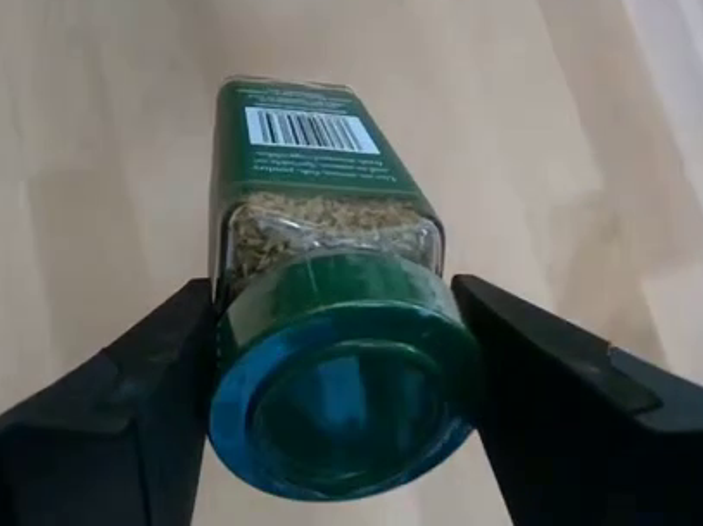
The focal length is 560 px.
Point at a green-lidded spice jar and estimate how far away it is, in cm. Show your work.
Pixel: (348, 397)
Opposite edges: (215, 288), (448, 288)
Size in pixels = 448 - 215 = 233 px
Physical size: about 3.9 cm
Depth = focal length * physical size / size in pixels = 560 * 3.9 / 233 = 9.4 cm
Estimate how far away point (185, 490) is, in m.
0.08
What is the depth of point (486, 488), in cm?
25.7
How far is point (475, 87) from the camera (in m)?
0.29
